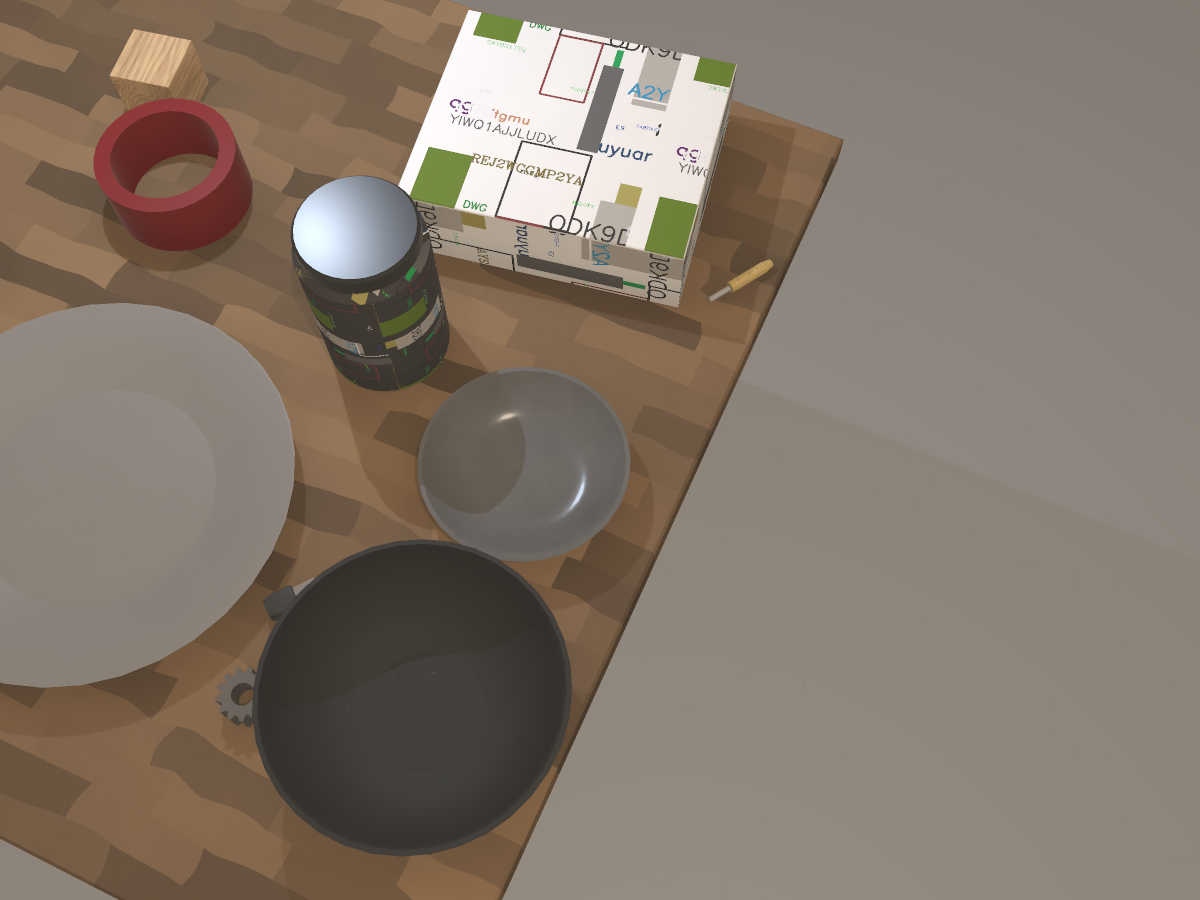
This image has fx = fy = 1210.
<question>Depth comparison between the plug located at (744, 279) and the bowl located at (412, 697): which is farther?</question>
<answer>the plug</answer>
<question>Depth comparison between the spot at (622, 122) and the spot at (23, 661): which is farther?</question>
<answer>the spot at (622, 122)</answer>
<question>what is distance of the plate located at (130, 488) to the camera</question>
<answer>roughly 798 millimetres</answer>
